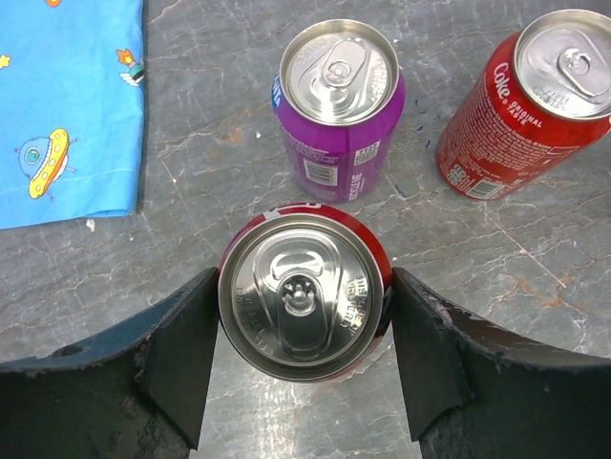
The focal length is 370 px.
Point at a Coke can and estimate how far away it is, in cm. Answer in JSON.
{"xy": [525, 100], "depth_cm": 16.3}
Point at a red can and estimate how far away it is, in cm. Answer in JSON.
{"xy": [304, 316], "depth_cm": 11.9}
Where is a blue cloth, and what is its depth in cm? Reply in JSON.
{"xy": [67, 105], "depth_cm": 29.0}
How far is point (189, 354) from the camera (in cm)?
10.4
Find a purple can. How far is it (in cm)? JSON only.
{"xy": [339, 96], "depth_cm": 16.6}
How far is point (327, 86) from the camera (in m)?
0.167
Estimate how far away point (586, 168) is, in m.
0.266
